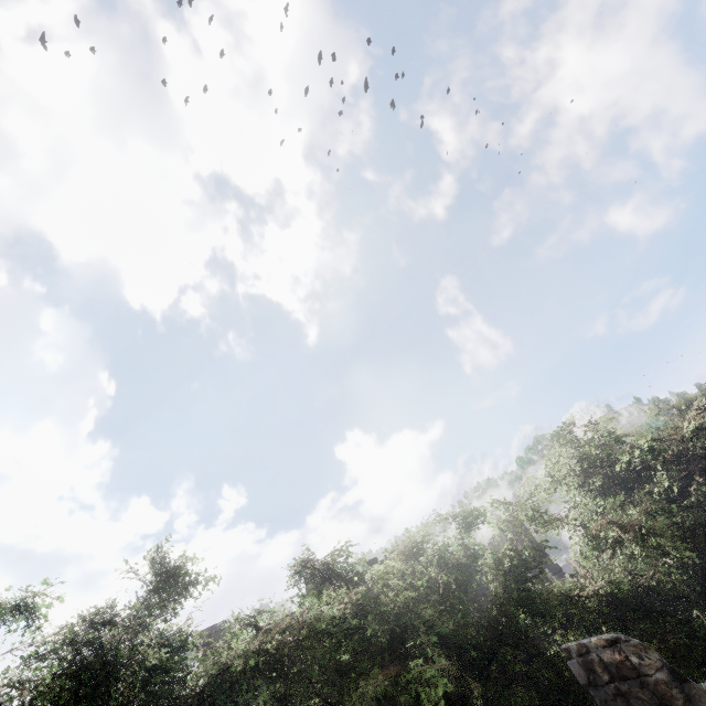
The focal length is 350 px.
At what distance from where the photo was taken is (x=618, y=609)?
12328mm

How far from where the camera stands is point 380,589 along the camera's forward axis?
24.7ft

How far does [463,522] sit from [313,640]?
6657 millimetres

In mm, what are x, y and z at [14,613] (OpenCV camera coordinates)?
(-5766, 4449, 6020)

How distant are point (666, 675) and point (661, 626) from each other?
943cm

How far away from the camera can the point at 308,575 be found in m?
11.1

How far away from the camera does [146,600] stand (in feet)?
22.0

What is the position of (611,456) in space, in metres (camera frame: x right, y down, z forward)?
(9.75, 3.89, 13.30)

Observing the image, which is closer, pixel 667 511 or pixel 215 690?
pixel 215 690

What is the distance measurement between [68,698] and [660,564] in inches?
621

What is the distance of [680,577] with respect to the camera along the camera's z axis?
37.1 ft

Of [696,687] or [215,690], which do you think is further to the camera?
[215,690]

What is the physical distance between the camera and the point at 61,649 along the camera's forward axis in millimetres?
5996

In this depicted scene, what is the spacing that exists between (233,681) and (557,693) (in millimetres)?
9477

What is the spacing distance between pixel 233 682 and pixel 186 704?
84cm

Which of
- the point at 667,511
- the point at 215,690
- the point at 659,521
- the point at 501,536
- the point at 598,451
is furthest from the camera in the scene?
the point at 501,536

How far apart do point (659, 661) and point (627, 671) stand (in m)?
0.44

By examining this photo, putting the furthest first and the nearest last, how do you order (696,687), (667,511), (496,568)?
(667,511)
(496,568)
(696,687)

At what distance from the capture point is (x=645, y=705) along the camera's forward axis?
15.7 feet

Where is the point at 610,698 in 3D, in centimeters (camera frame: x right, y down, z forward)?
(377, 506, 516)

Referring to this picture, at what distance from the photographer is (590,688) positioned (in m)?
5.41

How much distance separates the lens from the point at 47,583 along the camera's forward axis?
5.64 meters

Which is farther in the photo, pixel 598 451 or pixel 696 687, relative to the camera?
pixel 598 451
